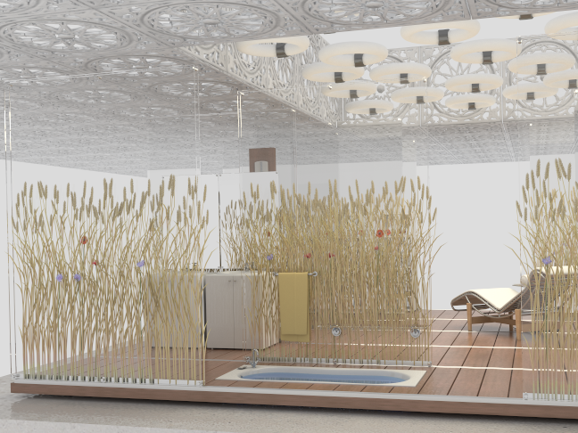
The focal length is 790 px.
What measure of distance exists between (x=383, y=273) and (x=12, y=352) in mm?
3366

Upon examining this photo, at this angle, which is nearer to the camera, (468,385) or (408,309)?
(468,385)

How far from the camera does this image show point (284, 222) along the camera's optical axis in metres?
7.48

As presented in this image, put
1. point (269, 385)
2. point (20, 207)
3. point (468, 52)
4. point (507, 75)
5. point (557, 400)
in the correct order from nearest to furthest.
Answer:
point (557, 400) → point (269, 385) → point (20, 207) → point (468, 52) → point (507, 75)

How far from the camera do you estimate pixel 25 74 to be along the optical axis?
7592 millimetres

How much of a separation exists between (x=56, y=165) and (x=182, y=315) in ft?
5.61

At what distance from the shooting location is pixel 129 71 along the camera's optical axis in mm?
6580

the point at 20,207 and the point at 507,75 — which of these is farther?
the point at 507,75

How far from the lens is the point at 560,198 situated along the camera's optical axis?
5.57m

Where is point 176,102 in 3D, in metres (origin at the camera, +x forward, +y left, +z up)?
(6.46, 0.92, 0.93)

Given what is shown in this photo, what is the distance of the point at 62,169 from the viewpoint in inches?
266

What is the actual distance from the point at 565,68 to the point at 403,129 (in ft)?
6.06

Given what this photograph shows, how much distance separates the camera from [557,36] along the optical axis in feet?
18.3

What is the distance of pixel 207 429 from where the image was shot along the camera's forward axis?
222 inches

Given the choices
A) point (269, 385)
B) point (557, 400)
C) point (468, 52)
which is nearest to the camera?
point (557, 400)

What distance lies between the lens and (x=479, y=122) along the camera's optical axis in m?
11.9

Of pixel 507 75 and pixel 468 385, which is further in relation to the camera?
pixel 507 75

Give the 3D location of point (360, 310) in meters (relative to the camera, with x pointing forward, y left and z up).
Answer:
(7.25, -0.66, -0.87)

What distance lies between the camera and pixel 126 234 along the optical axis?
6576 mm

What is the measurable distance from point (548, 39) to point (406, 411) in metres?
2.95

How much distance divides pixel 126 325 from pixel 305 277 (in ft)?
5.64

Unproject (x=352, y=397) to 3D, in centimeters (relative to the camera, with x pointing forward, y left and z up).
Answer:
(601, -49, -139)

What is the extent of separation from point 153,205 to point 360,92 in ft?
7.21
